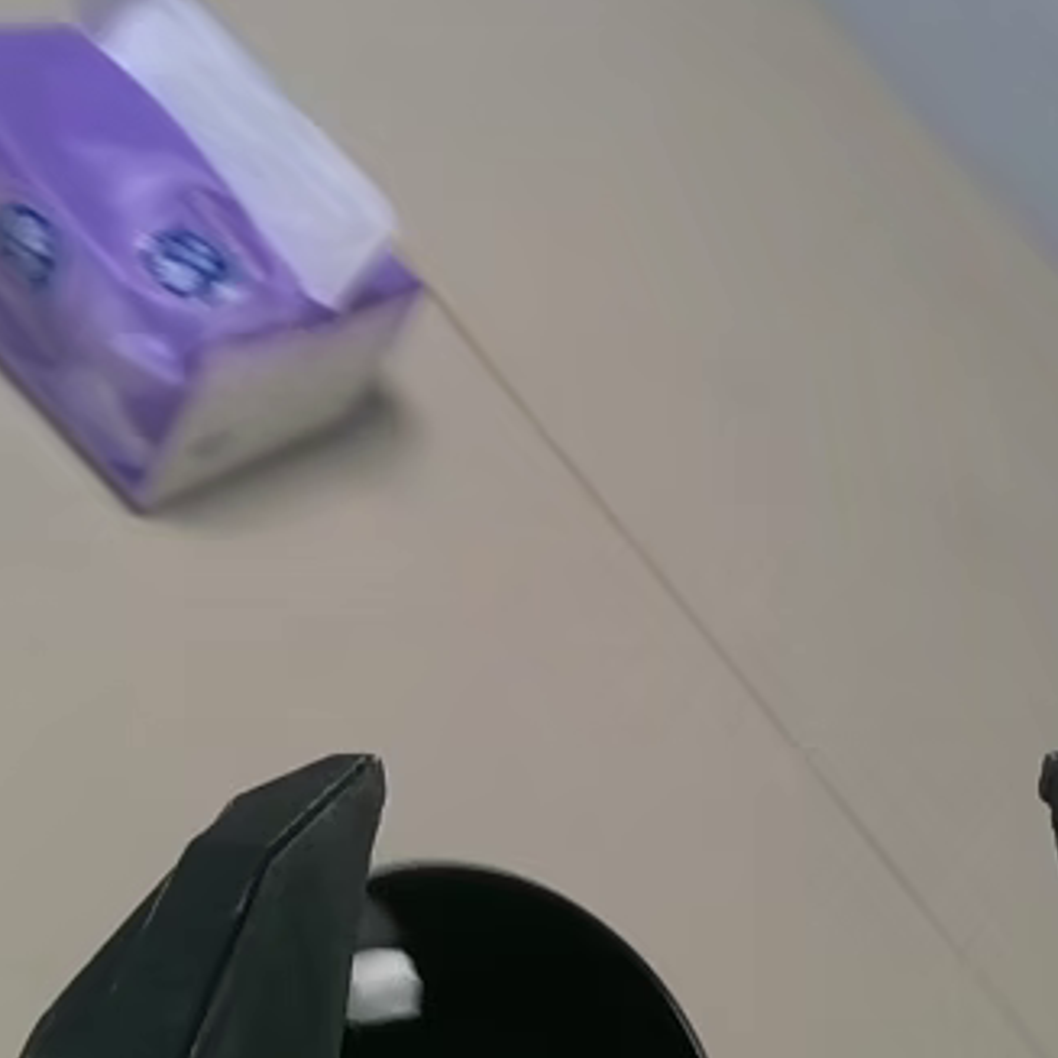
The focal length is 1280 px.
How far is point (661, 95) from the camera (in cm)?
71.2
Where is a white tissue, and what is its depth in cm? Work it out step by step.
Pixel: (308, 195)
Opposite edges: (198, 143), (266, 79)
Size in pixels = √((266 - 198)² + (143 - 79)²) = 93 px
True size ≈ 2.5 cm
Distance = focal length · true size / size in pixels = 1280 · 2.5 / 93 = 34.4 cm
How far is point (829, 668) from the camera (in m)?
0.491
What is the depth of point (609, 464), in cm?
48.7
